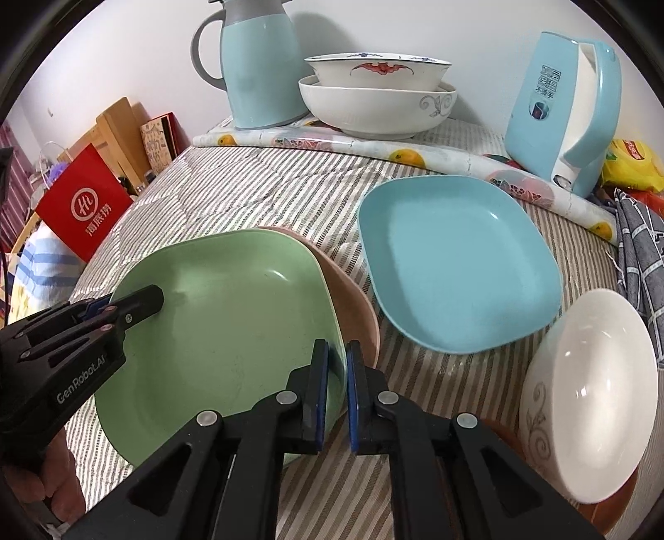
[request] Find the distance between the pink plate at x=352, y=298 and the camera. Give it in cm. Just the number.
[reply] 13.6
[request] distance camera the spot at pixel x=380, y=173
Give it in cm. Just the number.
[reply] 24.1
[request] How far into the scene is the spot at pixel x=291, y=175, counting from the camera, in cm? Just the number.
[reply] 25.1
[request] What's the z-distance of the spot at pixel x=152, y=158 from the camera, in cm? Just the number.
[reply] 57.7
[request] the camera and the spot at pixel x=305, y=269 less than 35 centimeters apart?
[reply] Yes
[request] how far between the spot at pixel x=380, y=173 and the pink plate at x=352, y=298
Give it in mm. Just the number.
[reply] 164
